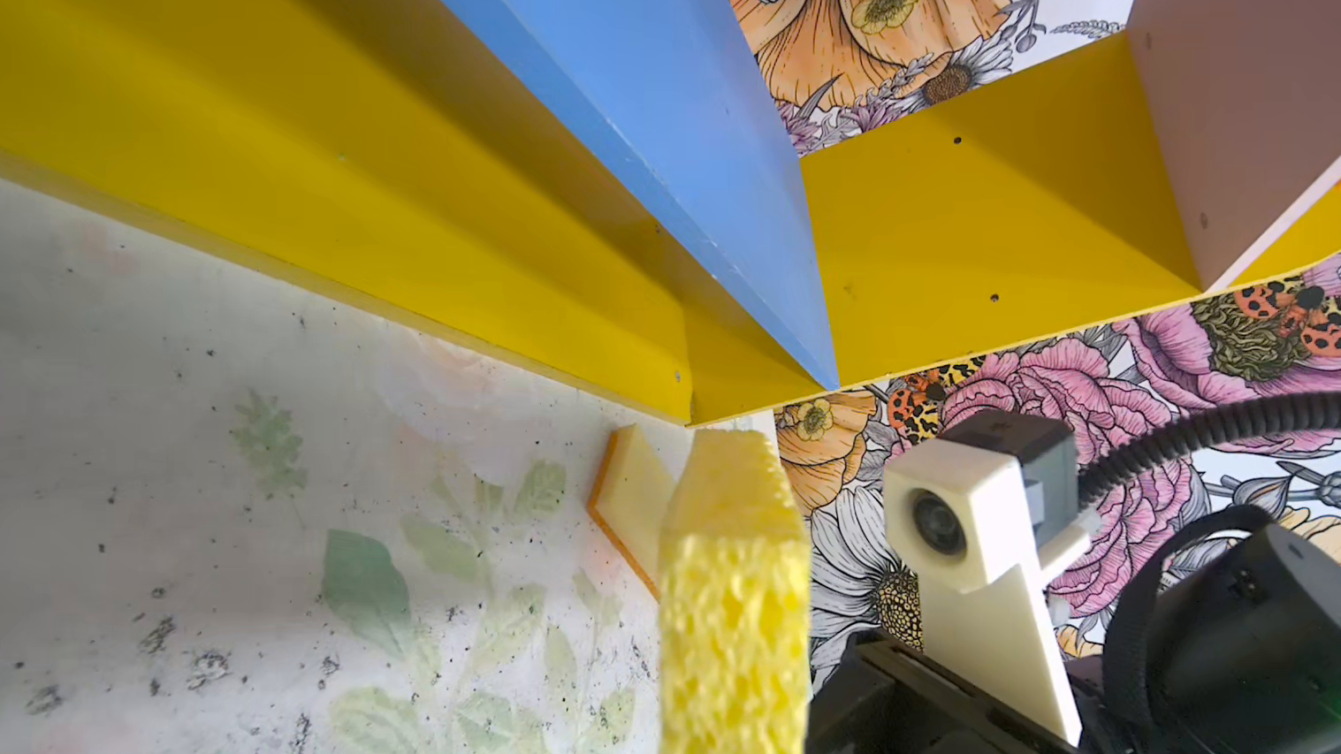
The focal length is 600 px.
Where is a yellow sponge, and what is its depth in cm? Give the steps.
Pixel: (735, 543)
Endpoints: (662, 711), (807, 712)
Span in the image = sqrt((807 - 662)^2 + (712 - 711)^2) = 145 px
Physical span: about 1.7 cm
Depth = focal length * physical span / span in the image = 600 * 1.7 / 145 = 7.0 cm
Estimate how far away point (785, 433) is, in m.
0.910
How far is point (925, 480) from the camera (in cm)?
15.4
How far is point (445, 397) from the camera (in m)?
0.280
